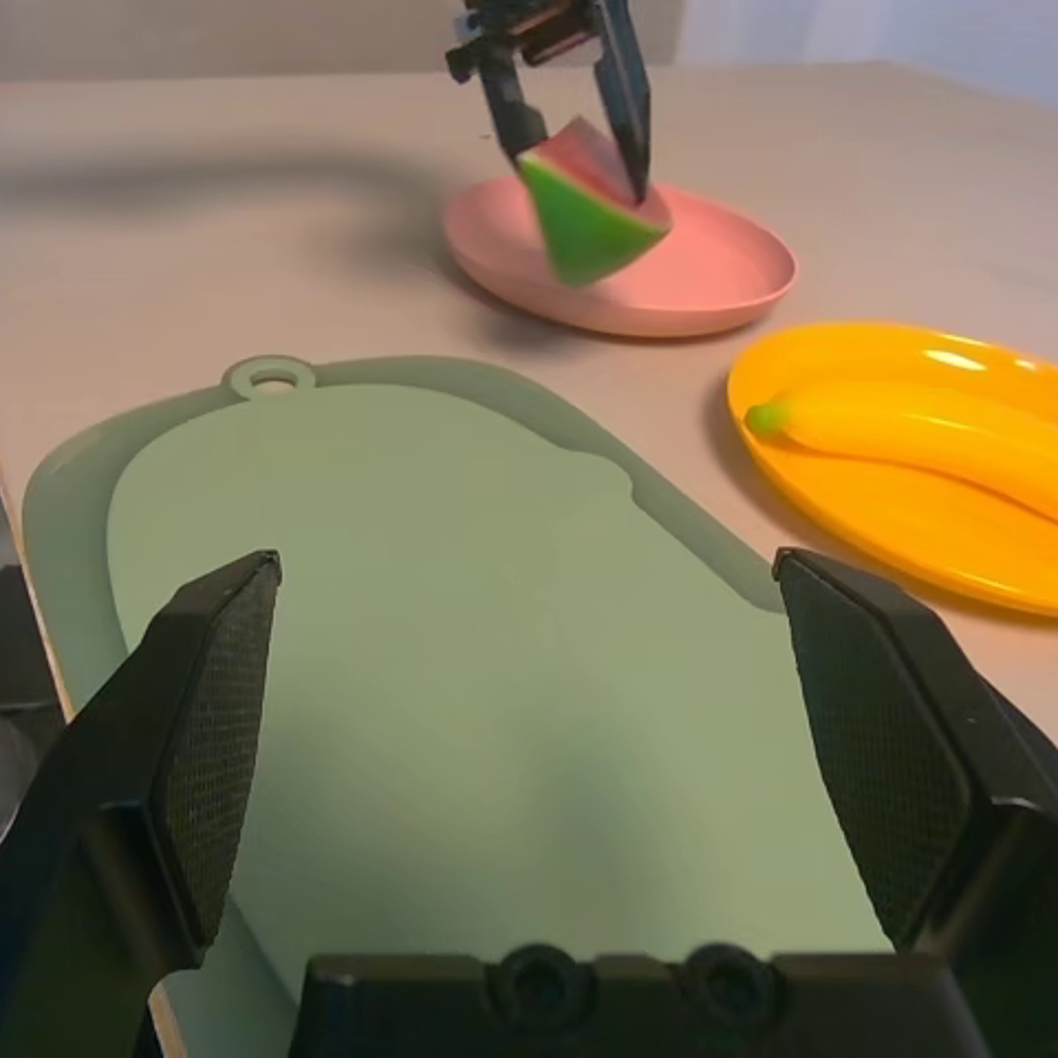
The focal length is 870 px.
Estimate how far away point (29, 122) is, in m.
0.59
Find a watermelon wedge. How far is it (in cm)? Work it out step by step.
Position in the image: (594, 225)
Edge pixels: (545, 141), (626, 262)
Size in pixels = √((626 - 545)² + (262 - 141)²) = 146 px
Physical size ≈ 5.7 cm
Distance from the camera = focal length · physical size / size in pixels = 870 · 5.7 / 146 = 34.0 cm
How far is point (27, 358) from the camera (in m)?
0.36
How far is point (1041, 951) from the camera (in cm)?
7.6
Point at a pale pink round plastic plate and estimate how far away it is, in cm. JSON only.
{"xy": [721, 270], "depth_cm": 47.3}
